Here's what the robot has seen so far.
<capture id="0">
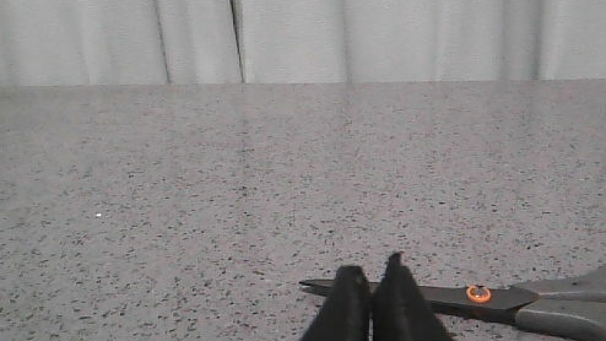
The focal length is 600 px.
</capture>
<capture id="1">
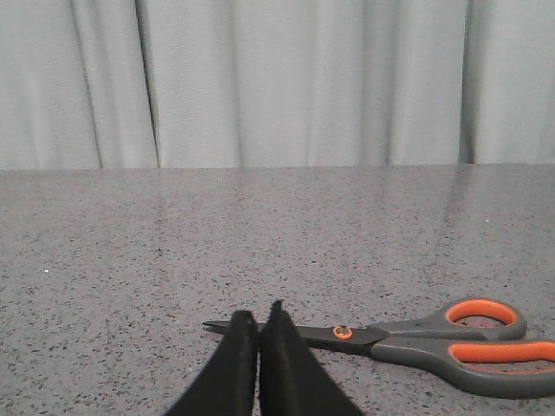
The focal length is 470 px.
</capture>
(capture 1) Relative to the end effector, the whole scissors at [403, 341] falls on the right.
